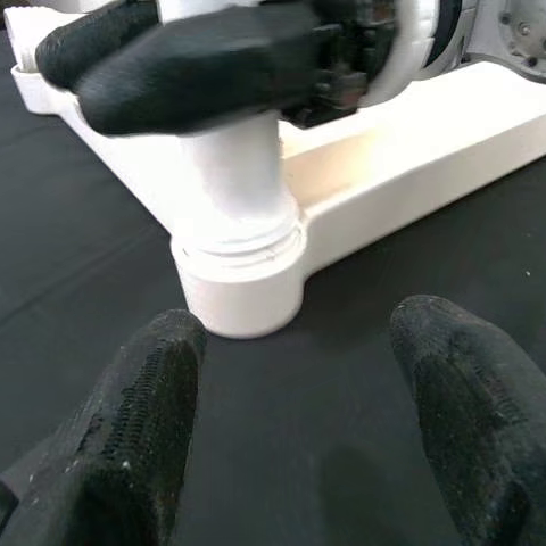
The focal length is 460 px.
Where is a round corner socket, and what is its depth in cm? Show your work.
Pixel: (245, 296)
Edges: (183, 291), (304, 280)
Size in pixels = sqrt((304 - 183)^2 + (291 - 280)^2) = 121 px
Actual size: about 5.1 cm
Distance from the camera = focal length * actual size / size in pixels = 460 * 5.1 / 121 = 19.4 cm
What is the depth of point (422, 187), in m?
0.235
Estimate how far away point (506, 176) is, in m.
0.300
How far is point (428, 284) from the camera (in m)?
0.221
